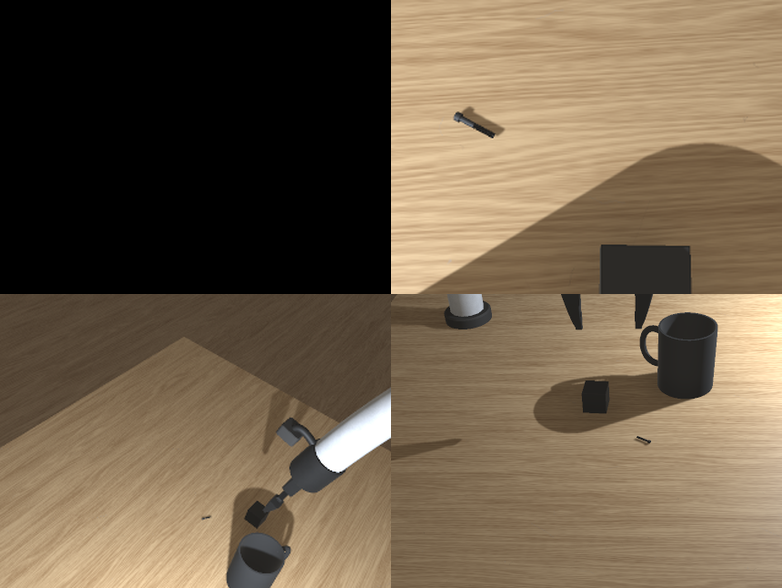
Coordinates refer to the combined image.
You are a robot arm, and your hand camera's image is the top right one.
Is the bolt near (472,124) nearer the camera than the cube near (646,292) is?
no

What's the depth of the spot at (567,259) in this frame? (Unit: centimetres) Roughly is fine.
around 26 centimetres

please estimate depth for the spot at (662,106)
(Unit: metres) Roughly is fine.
around 0.28 metres

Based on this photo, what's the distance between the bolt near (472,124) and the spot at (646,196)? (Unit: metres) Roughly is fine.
around 0.09 metres

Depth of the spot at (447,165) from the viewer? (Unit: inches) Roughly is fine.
around 11 inches

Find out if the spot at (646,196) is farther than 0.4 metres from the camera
no

